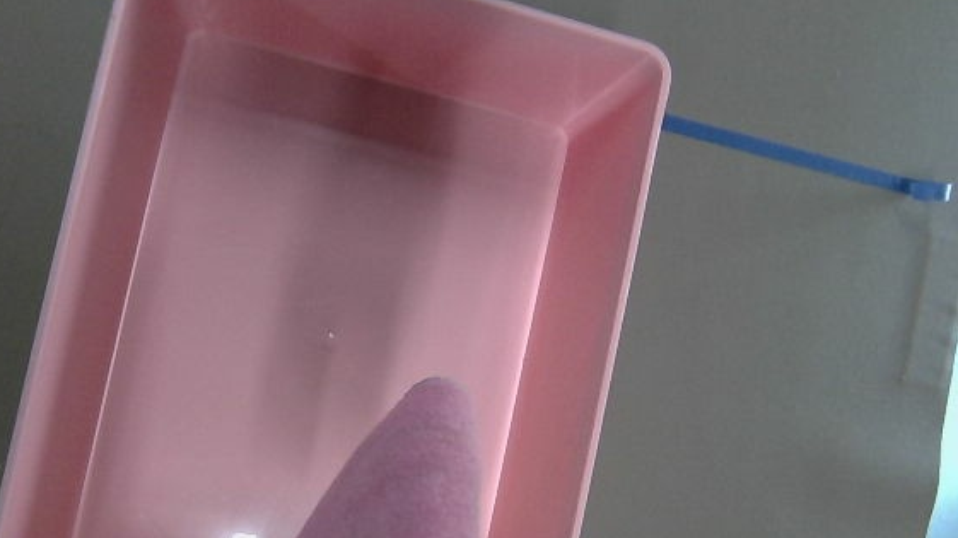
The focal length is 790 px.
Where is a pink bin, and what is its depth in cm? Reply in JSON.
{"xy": [362, 180], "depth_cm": 44.3}
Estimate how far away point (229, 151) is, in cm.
43.1
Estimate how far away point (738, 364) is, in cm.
48.1
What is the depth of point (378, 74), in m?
0.441
